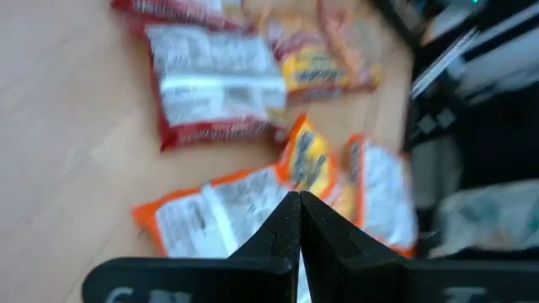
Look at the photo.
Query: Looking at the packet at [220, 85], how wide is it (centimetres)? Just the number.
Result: 11.8
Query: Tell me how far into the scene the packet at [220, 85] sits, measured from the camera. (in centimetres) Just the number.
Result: 23.1
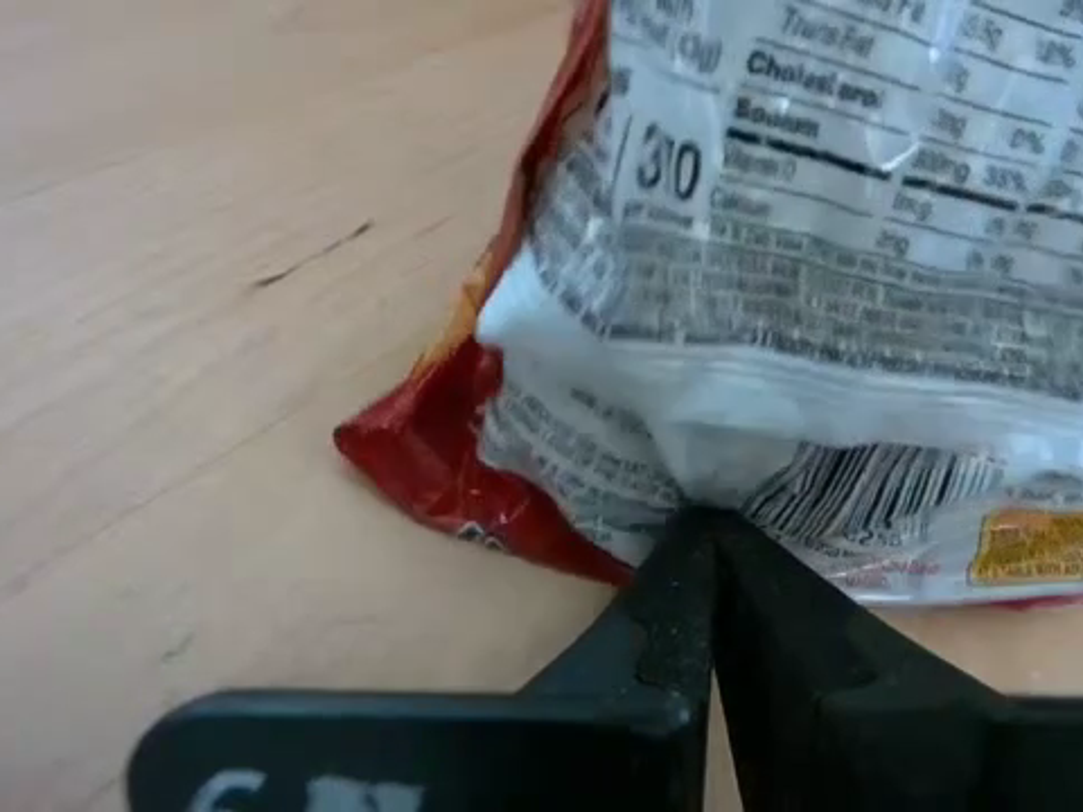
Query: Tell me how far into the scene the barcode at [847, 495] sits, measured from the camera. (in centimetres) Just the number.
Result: 10.1
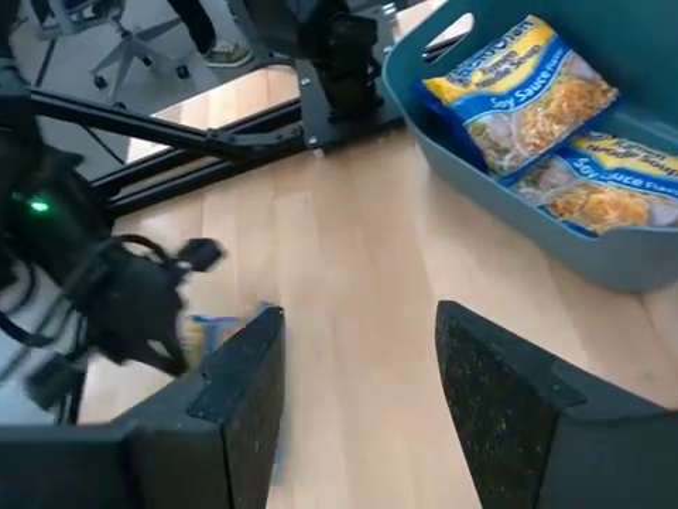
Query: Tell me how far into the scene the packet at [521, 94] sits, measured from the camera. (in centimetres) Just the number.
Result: 37.5
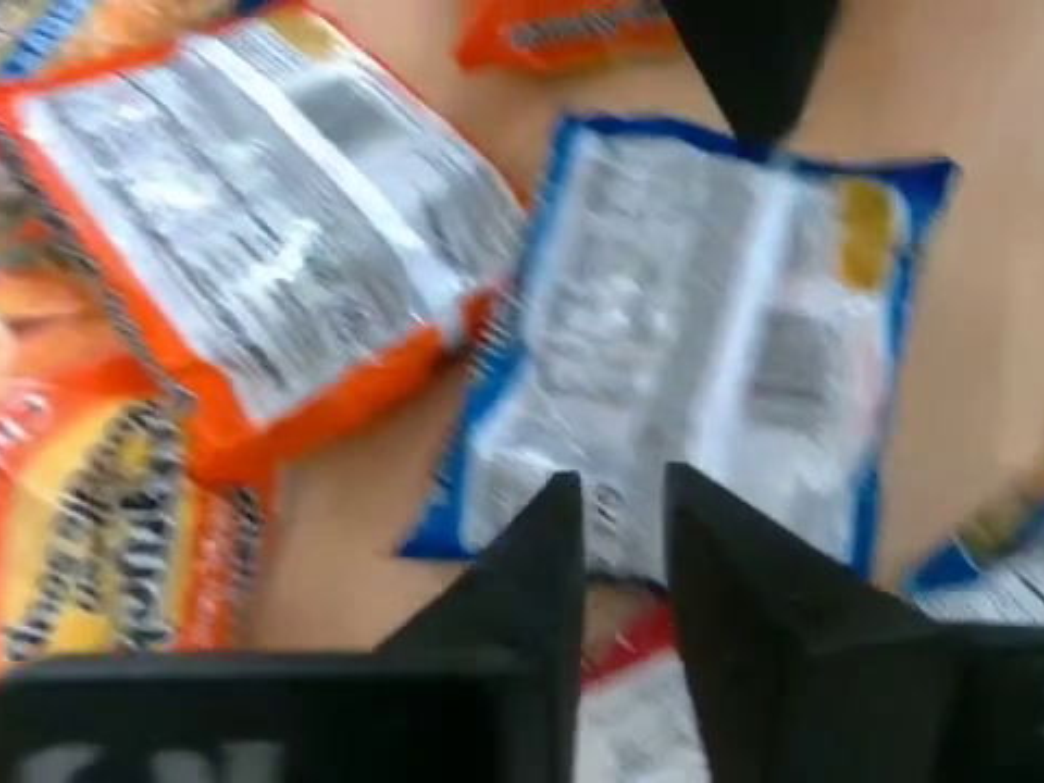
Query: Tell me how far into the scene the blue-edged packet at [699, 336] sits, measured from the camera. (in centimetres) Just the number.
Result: 17.0
